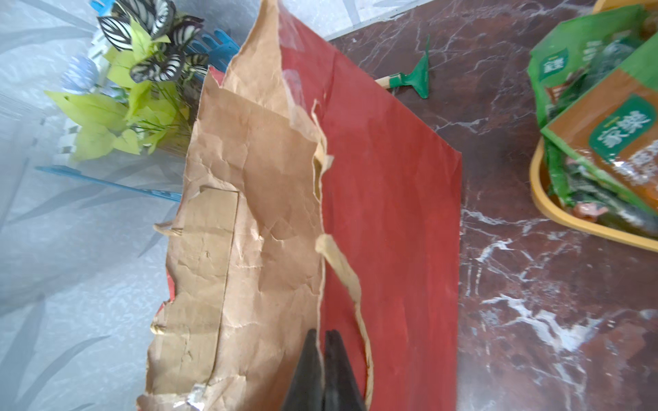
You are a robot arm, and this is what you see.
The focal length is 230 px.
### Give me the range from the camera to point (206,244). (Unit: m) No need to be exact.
0.20 metres.

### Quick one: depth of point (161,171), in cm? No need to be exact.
56 centimetres.

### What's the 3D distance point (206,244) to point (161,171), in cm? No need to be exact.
47 centimetres.

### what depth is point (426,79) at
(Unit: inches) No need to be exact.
14 inches.

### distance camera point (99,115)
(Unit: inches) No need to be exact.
13 inches.

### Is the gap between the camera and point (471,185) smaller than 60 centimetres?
Yes.

